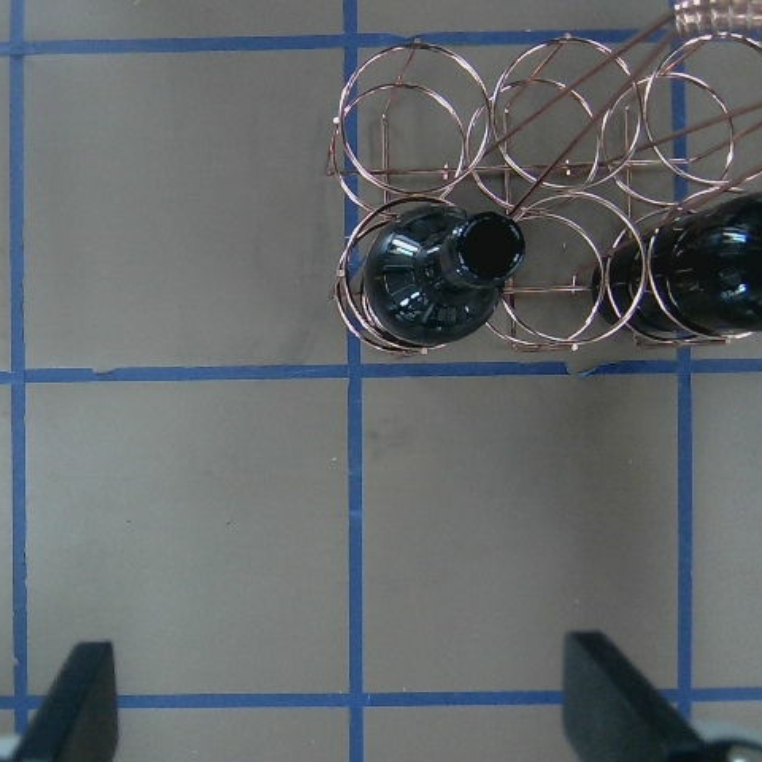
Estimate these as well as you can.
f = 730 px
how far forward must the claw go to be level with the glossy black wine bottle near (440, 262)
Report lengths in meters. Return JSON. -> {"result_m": 0.165}
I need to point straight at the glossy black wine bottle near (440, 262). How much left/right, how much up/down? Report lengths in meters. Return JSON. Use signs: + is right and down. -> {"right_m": 0.056, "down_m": -0.095}
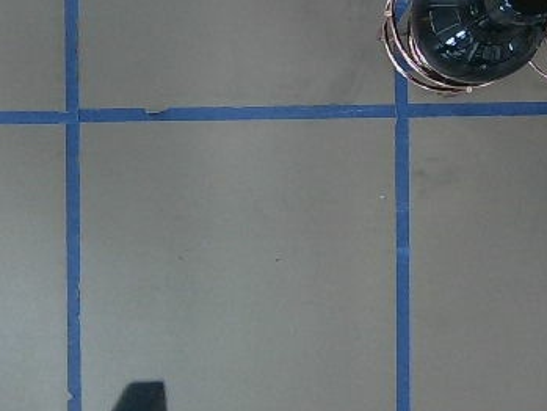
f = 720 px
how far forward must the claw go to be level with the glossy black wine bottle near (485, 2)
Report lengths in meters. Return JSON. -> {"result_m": 0.161}
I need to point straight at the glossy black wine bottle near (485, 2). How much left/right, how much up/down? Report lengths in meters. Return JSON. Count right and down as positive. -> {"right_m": 0.054, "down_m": -0.096}
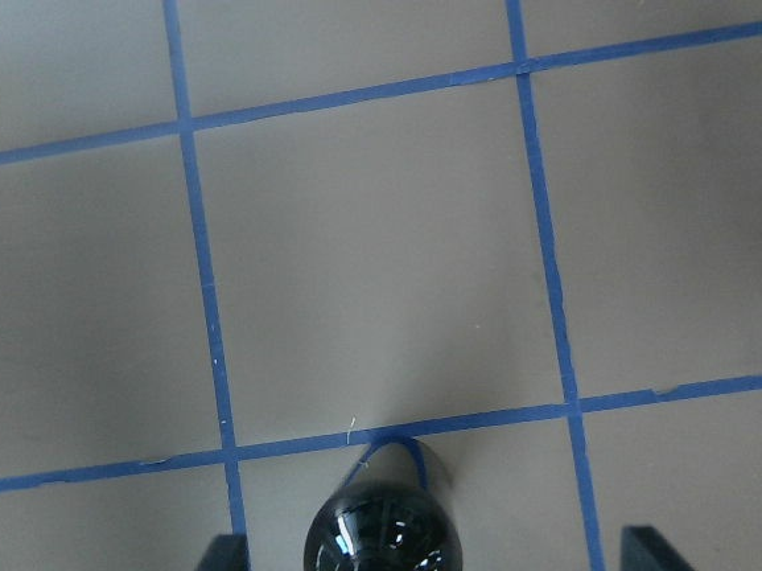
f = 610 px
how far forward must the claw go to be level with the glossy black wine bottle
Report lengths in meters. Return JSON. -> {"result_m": 0.093}
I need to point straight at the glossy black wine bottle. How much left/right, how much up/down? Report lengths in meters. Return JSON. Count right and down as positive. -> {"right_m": -0.013, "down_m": 0.047}
